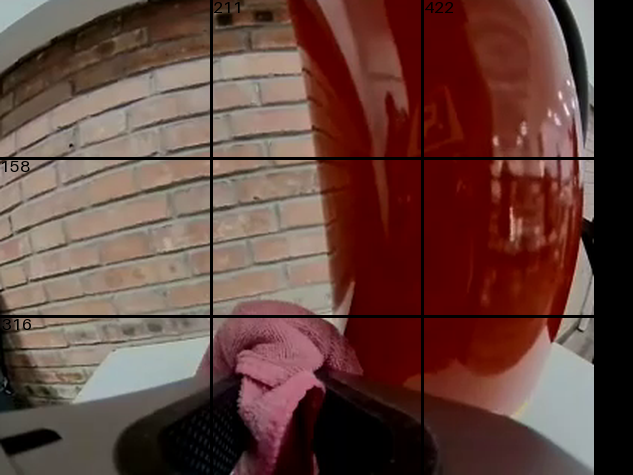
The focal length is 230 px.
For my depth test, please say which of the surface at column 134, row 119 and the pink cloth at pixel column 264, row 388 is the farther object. surface at column 134, row 119
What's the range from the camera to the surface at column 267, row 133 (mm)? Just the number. 401
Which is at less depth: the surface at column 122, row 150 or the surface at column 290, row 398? surface at column 290, row 398
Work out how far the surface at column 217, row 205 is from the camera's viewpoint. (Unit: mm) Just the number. 400
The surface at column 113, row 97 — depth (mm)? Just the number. 328
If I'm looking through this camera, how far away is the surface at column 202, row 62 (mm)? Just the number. 356
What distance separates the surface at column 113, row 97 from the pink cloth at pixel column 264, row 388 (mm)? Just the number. 533
